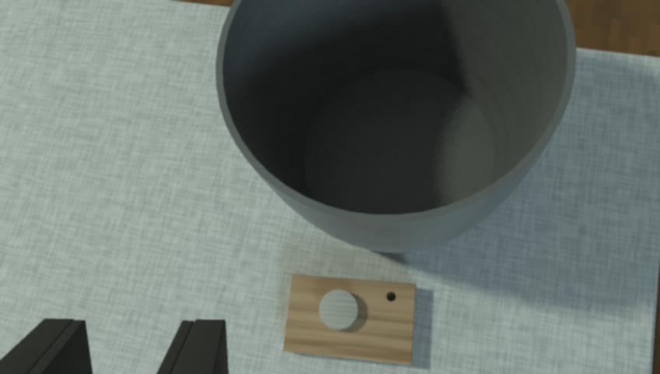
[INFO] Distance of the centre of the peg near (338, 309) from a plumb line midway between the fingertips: 3cm
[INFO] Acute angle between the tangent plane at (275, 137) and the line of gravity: 8°
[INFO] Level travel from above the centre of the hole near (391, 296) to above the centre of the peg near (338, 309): 3cm
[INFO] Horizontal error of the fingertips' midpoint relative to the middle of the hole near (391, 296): 5cm
